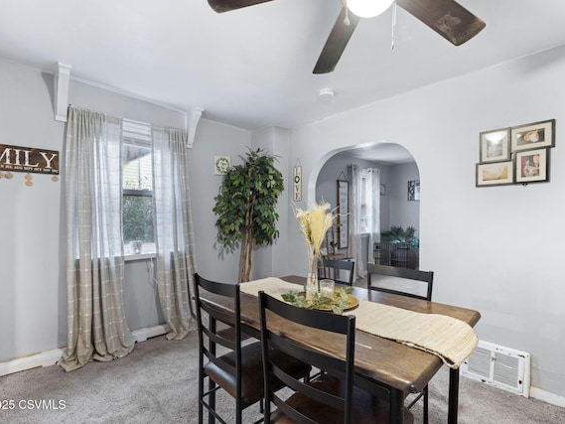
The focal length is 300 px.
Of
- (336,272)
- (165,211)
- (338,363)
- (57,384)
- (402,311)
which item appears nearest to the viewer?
(338,363)

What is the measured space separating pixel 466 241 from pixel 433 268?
361 mm

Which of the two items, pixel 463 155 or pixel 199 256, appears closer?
pixel 463 155

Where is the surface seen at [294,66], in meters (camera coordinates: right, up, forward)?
(0.09, 1.12, 2.30)

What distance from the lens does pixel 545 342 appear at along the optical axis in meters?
2.00

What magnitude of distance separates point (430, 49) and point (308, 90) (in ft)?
3.50

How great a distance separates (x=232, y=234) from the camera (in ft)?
12.0

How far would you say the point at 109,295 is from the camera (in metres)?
2.78

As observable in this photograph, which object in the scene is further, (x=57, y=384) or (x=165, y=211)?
(x=165, y=211)

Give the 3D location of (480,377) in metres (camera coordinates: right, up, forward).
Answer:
(1.50, -1.26, 2.23)

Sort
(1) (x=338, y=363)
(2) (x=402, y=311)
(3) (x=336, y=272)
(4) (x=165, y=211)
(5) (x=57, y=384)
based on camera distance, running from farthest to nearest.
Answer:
1. (3) (x=336, y=272)
2. (4) (x=165, y=211)
3. (5) (x=57, y=384)
4. (2) (x=402, y=311)
5. (1) (x=338, y=363)

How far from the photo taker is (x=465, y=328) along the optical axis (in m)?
1.33

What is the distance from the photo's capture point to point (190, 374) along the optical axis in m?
2.42

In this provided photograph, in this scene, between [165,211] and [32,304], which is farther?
[165,211]

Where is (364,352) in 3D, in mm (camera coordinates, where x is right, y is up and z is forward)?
(315, -533, 1136)

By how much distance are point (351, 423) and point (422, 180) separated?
7.03 ft

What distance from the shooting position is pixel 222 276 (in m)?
3.80

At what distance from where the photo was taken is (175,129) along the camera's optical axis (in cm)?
329

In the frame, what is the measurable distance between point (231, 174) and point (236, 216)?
521 millimetres

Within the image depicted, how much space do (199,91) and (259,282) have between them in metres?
1.85

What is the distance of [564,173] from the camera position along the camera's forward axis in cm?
193

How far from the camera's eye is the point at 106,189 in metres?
2.81

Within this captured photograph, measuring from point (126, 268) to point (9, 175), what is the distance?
46.9 inches
